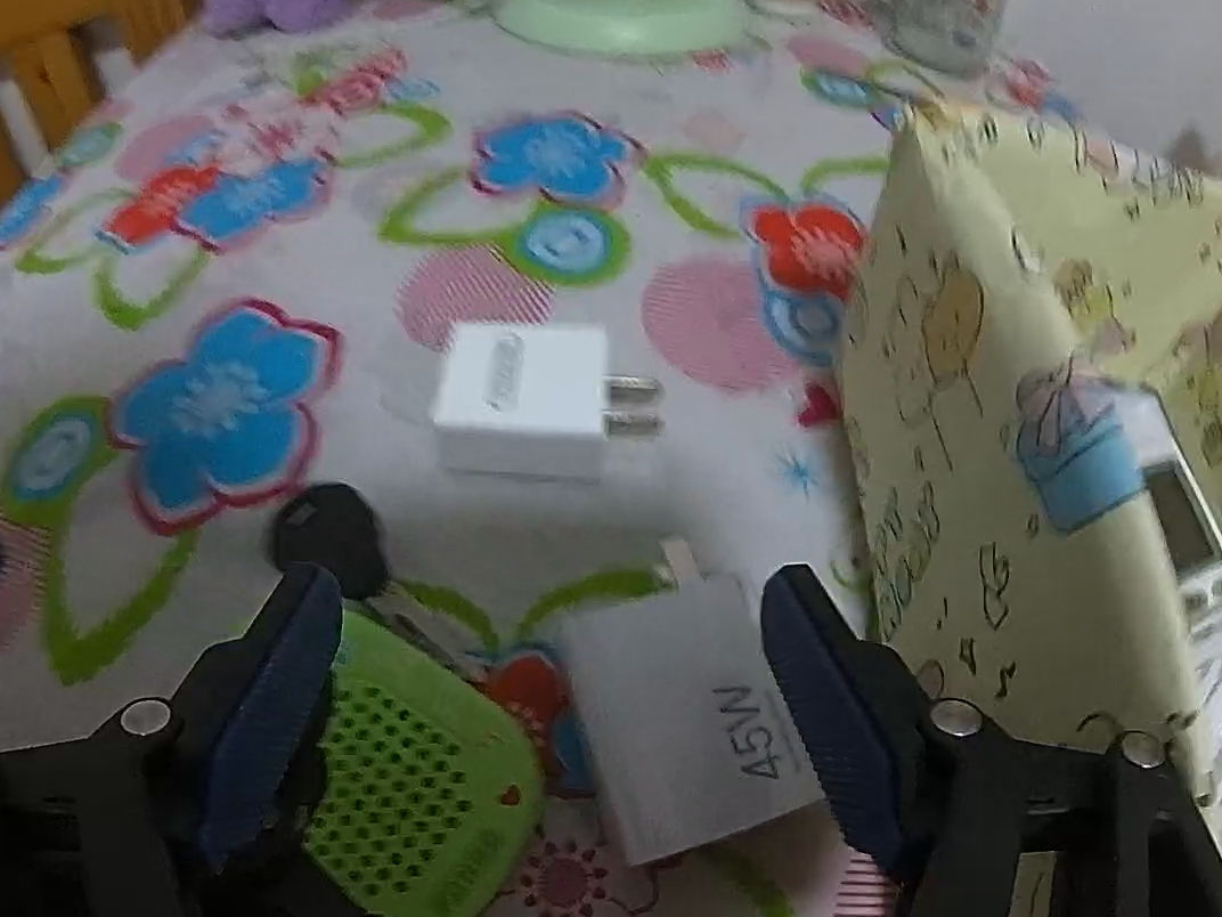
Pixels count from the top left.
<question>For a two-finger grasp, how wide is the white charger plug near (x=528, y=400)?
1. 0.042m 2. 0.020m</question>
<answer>1</answer>
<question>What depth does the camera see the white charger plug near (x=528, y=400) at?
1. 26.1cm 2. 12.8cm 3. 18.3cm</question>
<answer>3</answer>
